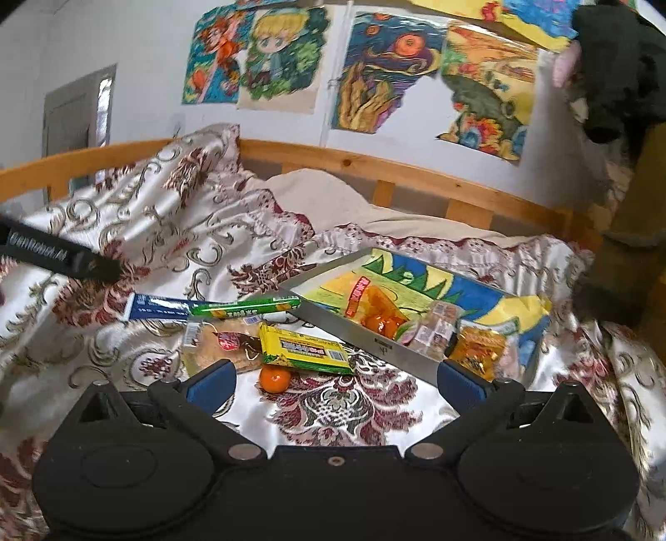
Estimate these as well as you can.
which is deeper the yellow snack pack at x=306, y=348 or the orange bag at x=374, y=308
orange bag
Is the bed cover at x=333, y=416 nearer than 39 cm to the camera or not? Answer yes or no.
Yes
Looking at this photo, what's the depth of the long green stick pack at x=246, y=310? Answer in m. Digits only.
0.372
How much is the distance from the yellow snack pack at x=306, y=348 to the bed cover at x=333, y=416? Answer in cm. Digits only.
7.6
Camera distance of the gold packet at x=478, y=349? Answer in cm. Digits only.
34.4
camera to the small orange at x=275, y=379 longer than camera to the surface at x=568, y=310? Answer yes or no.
No
